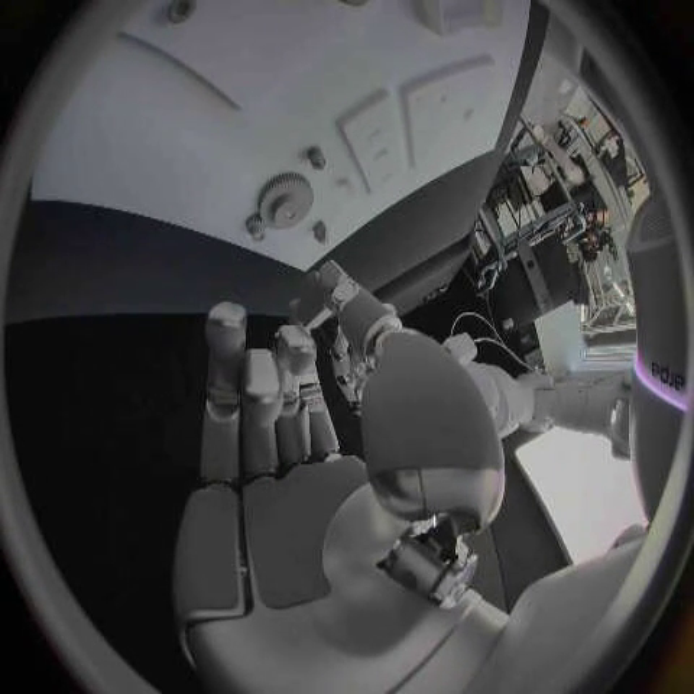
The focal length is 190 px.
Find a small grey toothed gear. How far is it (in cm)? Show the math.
Pixel: (285, 201)
Opposite edges: (285, 174), (285, 227)
Apparent span = 227 − 174 = 53 px
Physical span ≈ 4.8 cm
Depth = focal length × physical span ÷ apparent span = 190 × 4.8 ÷ 53 = 17.2 cm
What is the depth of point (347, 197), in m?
0.23
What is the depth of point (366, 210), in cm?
27.1
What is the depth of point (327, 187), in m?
0.20
